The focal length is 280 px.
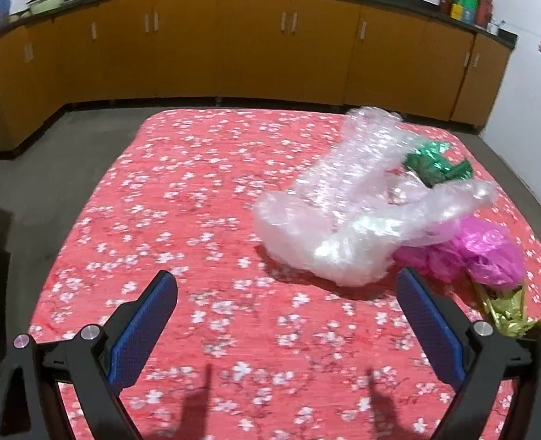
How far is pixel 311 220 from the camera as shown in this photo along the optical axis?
7.89 inches

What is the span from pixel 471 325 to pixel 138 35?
1742mm

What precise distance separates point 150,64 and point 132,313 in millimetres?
1684

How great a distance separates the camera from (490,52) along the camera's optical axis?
1.159m

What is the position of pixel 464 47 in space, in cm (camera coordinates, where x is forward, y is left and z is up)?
(118.6, -118.9, 103.5)

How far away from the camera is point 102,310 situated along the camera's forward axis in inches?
6.94

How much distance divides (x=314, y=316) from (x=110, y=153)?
4.459 feet

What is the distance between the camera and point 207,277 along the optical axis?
0.691 feet

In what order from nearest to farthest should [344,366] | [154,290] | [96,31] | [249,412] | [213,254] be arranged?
[154,290], [249,412], [344,366], [213,254], [96,31]

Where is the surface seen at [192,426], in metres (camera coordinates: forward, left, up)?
(0.131, 0.048, -0.124)

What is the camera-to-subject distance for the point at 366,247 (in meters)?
0.185

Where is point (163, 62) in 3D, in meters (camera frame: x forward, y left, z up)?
(1.334, 0.623, 0.872)

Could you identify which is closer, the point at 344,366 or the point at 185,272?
the point at 344,366

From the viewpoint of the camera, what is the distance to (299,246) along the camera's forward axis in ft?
0.648

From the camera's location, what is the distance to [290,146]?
1.147 ft

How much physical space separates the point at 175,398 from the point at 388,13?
170.5 cm

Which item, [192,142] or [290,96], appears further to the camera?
[290,96]

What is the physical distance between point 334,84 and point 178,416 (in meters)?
1.648

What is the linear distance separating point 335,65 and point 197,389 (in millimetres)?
1607

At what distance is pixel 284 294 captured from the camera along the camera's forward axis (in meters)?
0.204

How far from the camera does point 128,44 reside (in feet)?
4.047

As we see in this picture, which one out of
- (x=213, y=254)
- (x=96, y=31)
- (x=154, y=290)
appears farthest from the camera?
(x=96, y=31)

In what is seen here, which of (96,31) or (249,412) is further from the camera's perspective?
(96,31)
